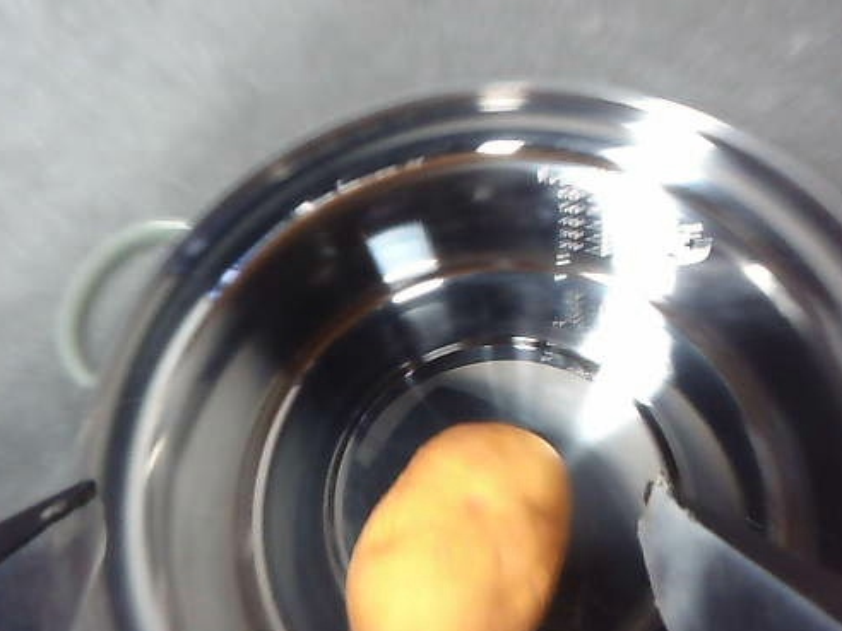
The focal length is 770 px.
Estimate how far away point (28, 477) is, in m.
0.387
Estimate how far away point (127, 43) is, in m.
0.483
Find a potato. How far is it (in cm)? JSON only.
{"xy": [462, 563], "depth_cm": 22.2}
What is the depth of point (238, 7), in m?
0.473
